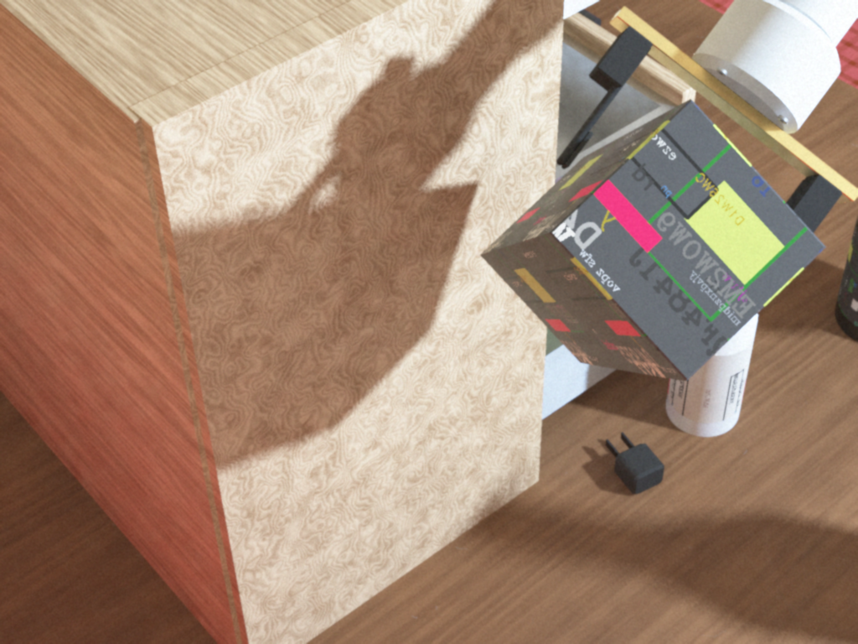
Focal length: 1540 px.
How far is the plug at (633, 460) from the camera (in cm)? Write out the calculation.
Physical size ≈ 2.9 cm
Opposite edges: (616, 474), (649, 448)
Apparent size = √((649 - 616)² + (474 - 448)²) = 42 px
Distance = focal length × physical size / apparent size = 1540 × 2.9 / 42 = 106.3 cm
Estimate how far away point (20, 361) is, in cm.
104.0
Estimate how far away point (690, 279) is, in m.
0.579
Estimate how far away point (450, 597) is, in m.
1.005
